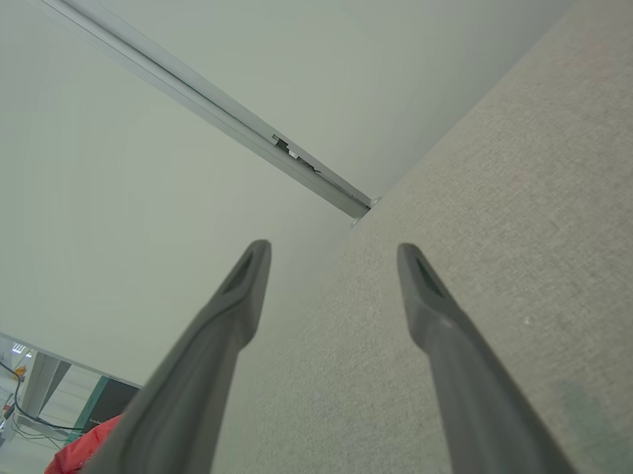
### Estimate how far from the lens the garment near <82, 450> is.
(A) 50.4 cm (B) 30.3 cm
A

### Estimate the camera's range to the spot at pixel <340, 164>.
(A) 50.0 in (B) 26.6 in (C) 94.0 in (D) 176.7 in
B

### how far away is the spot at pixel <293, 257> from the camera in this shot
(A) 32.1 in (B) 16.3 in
A

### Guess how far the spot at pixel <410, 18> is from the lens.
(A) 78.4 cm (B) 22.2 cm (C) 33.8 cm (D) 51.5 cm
D

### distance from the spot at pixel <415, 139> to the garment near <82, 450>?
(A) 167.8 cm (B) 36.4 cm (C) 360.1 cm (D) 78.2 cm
D

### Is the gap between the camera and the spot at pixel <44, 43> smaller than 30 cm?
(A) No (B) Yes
A

